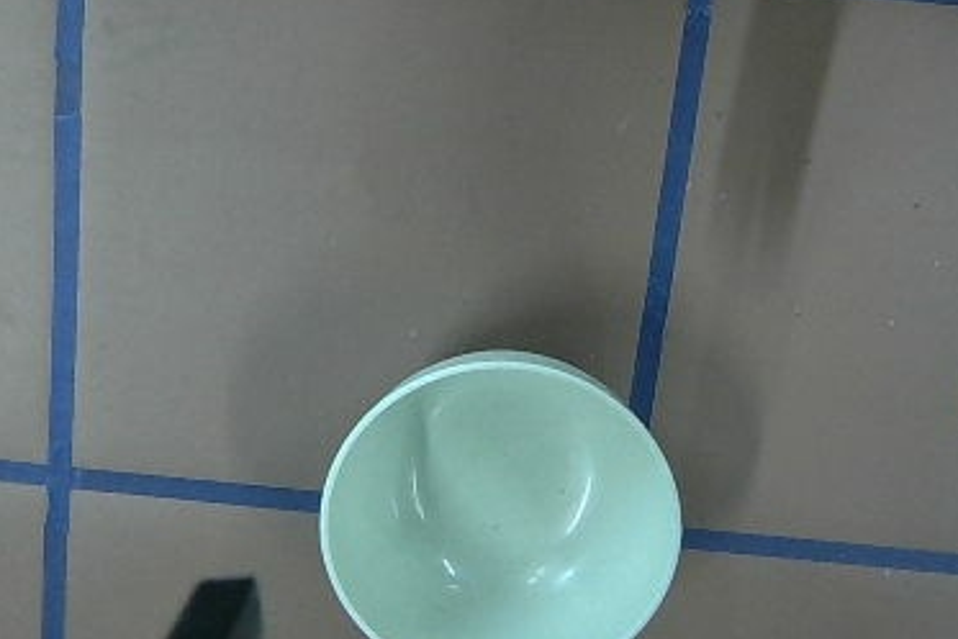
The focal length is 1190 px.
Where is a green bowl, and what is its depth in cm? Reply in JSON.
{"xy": [499, 514], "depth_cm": 49.2}
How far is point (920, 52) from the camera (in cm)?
45.5
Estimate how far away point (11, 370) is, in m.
0.488
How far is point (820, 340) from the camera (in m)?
0.482
